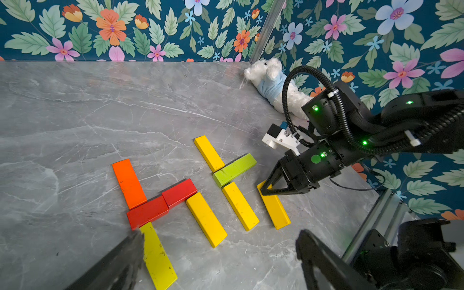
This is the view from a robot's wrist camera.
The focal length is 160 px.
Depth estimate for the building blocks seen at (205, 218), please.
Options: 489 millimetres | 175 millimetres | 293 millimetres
293 millimetres
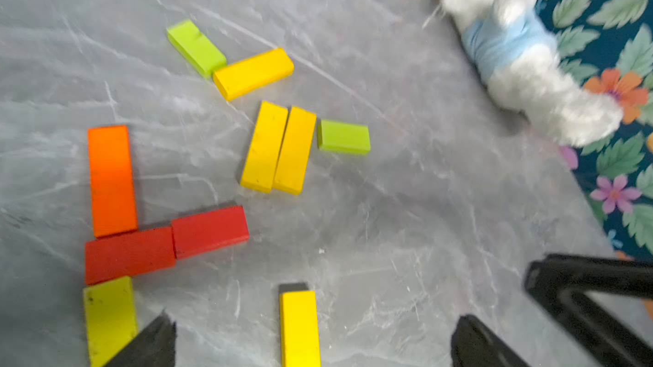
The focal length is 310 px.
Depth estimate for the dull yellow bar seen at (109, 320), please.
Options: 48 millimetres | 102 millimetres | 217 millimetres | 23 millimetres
217 millimetres
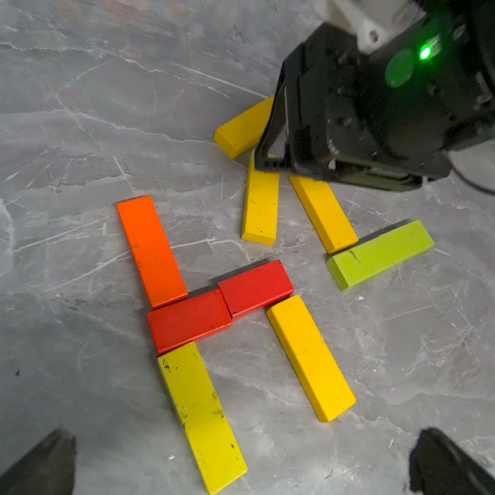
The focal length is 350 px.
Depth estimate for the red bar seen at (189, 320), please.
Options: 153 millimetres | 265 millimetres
265 millimetres
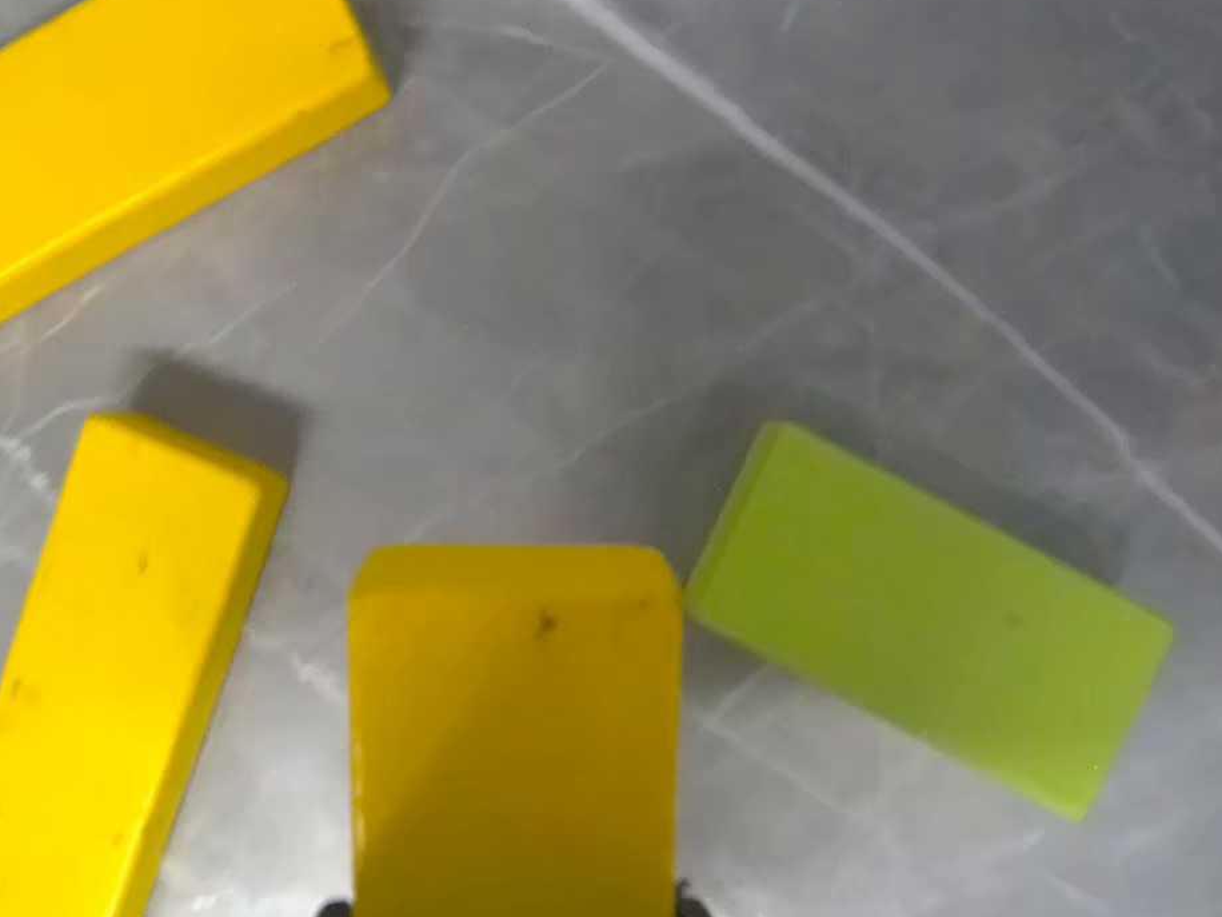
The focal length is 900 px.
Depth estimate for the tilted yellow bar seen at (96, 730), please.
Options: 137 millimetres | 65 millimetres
137 millimetres
